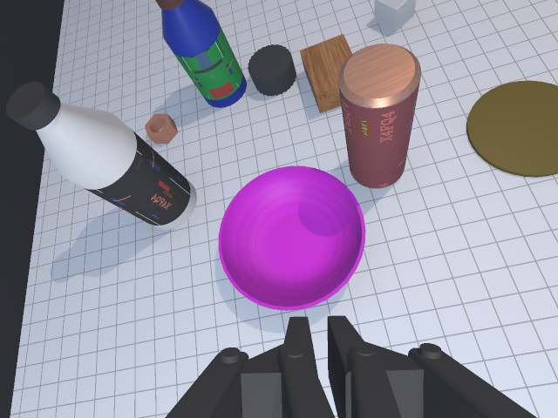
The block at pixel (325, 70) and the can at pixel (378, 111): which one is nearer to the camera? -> The can
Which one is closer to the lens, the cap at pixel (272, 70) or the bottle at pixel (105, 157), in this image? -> The bottle
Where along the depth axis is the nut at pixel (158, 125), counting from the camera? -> About 17.0 inches
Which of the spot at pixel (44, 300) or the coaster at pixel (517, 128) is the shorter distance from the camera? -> The coaster at pixel (517, 128)
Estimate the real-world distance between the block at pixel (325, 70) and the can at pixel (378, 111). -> About 6.6 inches
